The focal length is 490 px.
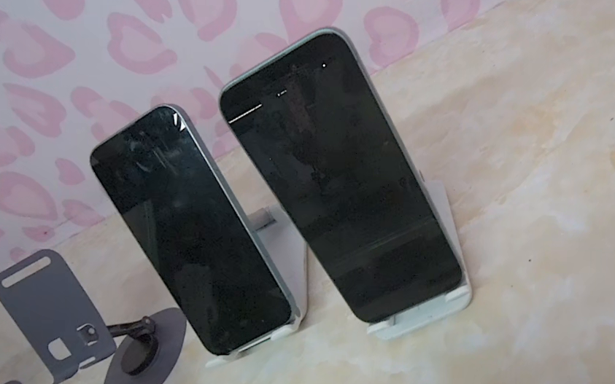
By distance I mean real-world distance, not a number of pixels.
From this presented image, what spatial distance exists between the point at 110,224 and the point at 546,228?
532mm

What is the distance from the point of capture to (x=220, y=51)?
56.9cm

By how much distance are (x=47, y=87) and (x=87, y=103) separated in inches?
1.51

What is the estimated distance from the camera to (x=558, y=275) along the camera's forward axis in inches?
9.84

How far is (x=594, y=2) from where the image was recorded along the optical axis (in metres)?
0.38

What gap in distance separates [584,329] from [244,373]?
0.23 meters

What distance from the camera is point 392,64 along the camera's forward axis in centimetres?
51.2

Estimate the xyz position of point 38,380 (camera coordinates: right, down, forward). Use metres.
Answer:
(-0.244, 0.170, 0.517)

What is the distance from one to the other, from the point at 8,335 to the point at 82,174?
0.19 meters

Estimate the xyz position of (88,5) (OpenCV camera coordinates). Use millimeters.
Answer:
(-199, -163, 556)

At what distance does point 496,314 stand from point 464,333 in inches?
0.83

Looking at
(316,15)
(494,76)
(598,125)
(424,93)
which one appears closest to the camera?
(598,125)

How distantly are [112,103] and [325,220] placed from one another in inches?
16.74

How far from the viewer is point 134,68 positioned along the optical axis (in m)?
0.59

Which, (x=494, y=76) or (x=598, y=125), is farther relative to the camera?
(x=494, y=76)

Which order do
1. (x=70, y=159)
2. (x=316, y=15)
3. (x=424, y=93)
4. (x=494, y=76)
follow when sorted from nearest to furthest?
(x=494, y=76) → (x=424, y=93) → (x=316, y=15) → (x=70, y=159)

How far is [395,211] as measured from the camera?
0.26 metres

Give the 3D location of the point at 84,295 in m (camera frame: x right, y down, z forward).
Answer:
(-0.149, 0.071, 0.383)

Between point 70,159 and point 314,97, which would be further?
point 70,159

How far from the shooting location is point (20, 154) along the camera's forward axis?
674 mm

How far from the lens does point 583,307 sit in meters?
0.23

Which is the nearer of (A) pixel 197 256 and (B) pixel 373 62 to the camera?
(A) pixel 197 256

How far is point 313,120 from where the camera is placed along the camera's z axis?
248 mm
